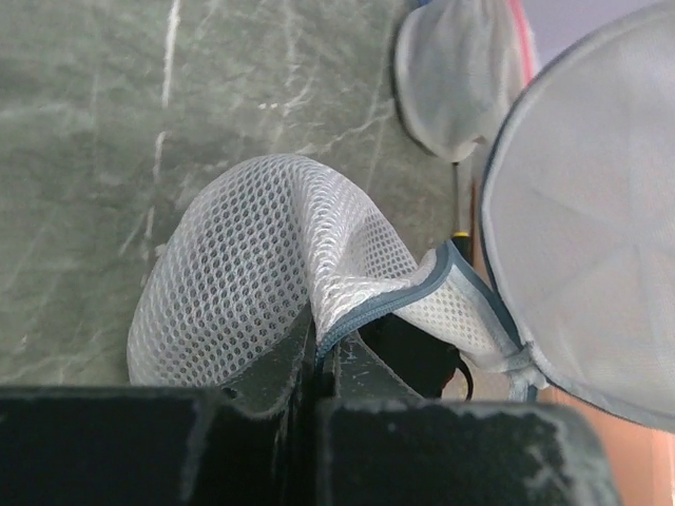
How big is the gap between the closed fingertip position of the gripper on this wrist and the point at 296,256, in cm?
2.3

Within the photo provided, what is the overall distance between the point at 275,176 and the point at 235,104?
0.133 meters

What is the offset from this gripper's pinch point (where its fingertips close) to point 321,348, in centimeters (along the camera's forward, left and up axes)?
(-4.9, 0.1, -0.3)

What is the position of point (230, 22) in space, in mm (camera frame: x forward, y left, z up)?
(283, 66, 143)

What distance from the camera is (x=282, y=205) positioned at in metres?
0.168

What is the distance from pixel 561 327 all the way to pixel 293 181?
0.127 meters

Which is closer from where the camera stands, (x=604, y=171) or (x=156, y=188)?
(x=604, y=171)

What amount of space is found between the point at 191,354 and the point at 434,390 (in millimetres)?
115

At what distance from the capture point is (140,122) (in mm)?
232

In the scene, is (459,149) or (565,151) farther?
(459,149)

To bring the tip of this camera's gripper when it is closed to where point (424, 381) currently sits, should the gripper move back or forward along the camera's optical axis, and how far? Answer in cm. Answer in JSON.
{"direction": "forward", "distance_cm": 6.8}

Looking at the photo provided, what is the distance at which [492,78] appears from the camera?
0.383 m

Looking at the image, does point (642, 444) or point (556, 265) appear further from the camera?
point (642, 444)

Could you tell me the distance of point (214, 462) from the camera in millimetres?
36

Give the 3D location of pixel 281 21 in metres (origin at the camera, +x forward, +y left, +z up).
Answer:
(0.320, 0.040, 0.163)

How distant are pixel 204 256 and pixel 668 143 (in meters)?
0.175

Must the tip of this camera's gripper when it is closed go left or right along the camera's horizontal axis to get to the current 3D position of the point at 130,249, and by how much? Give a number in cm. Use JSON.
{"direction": "left", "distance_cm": 9.9}

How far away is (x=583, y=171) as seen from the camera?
177 millimetres

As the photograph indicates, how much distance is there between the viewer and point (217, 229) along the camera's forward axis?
6.95 inches

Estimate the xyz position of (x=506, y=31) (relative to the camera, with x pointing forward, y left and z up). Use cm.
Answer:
(37.1, -14.0, 18.3)

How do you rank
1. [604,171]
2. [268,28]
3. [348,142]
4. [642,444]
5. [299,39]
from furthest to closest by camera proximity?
[642,444]
[348,142]
[299,39]
[268,28]
[604,171]

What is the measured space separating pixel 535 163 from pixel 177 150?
0.181 m

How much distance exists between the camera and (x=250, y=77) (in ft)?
0.966

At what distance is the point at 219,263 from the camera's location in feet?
0.564

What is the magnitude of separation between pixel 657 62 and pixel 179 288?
193 mm

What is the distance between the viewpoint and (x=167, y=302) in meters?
0.179

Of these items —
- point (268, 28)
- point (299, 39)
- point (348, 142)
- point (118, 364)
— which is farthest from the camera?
point (348, 142)
